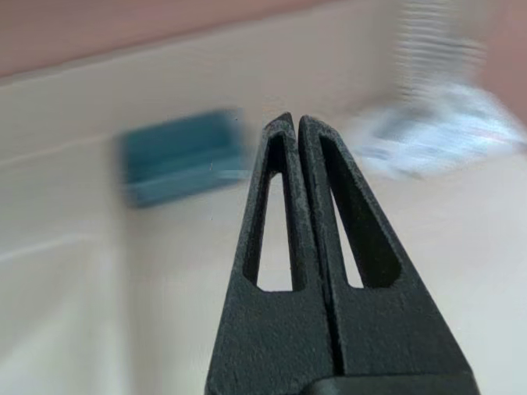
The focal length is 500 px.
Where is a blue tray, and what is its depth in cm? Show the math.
Pixel: (180, 155)
Endpoints: (173, 120), (191, 195)
Apparent size = √((191 − 173)² + (195 − 120)²) = 77 px
Physical size ≈ 7.6 cm
Depth = focal length × physical size / apparent size = 500 × 7.6 / 77 = 49.4 cm
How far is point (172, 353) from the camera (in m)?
0.393
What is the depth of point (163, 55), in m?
0.450
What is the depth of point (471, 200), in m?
0.462
